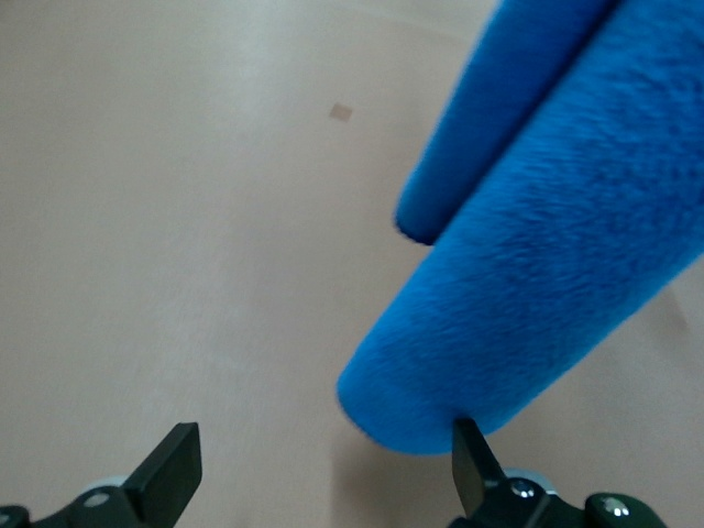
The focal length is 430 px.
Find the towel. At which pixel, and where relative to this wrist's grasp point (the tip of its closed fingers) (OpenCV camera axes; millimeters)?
(550,220), offset (65, -76, -46)

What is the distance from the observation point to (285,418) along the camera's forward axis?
1.025 ft

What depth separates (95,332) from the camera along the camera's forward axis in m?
0.311

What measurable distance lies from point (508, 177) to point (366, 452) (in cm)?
25.2

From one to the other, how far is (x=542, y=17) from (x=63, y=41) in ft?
1.821

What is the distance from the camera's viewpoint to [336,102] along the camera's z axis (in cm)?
53.6

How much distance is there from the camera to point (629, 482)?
1.162ft

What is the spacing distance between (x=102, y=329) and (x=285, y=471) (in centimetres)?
16.9

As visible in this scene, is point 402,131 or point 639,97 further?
point 402,131

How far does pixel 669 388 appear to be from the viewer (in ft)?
1.382

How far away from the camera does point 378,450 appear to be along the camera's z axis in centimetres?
31.7

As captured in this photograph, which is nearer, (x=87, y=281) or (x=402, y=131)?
(x=87, y=281)

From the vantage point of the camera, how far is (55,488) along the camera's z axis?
0.255 metres

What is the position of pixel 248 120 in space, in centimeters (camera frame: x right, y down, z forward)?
(-12.0, -16.6, 47.7)

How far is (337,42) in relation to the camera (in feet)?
2.012

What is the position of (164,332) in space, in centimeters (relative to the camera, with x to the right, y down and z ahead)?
(-14.6, 4.9, 32.4)

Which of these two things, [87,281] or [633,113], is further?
[87,281]

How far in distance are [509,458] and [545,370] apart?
23.6 cm
